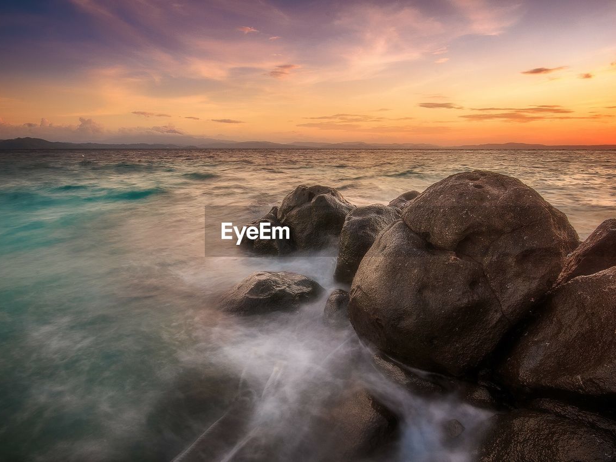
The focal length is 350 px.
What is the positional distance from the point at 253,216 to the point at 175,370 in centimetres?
878

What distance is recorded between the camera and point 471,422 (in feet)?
11.7

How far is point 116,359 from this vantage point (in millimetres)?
5213

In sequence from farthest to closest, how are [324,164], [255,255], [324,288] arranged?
[324,164] > [255,255] > [324,288]

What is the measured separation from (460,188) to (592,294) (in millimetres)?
1617

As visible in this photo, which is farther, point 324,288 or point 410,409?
point 324,288

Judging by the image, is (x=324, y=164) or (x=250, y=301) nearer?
(x=250, y=301)

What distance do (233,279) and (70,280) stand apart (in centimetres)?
378

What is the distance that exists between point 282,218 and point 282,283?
120 inches

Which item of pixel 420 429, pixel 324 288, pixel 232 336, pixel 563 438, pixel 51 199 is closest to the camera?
pixel 563 438

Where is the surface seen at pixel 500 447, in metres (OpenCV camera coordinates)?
(1.66, 1.86, 3.00)

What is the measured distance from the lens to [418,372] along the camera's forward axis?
13.2ft

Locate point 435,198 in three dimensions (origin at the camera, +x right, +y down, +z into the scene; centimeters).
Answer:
(152, -39, 416)

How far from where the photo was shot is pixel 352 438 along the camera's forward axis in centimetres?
346

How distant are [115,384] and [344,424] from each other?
3.18 metres

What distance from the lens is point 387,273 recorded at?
4.06 m

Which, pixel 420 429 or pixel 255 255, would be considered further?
pixel 255 255

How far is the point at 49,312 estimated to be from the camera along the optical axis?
21.7 ft

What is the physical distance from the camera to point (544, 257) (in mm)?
3599

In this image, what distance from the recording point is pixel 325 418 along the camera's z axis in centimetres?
389

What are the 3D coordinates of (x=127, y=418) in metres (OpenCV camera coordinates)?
(-2.15, 2.23, 4.15)

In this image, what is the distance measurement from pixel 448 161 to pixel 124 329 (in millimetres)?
63970

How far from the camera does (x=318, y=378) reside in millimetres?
4574
